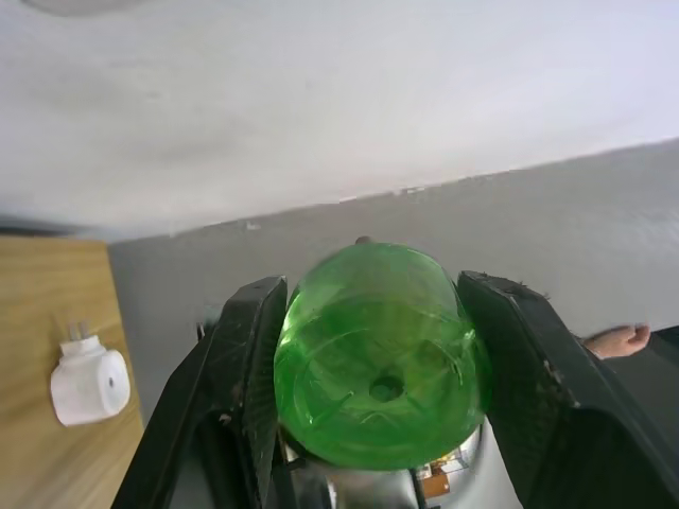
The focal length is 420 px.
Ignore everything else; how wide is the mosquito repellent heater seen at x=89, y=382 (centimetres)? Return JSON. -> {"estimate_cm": 6.4}
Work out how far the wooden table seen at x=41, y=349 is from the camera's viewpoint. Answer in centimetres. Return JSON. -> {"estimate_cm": 34.2}
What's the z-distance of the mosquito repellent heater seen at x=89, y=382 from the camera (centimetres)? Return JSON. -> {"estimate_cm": 34.9}
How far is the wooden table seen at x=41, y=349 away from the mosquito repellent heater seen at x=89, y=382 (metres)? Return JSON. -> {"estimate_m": 0.047}
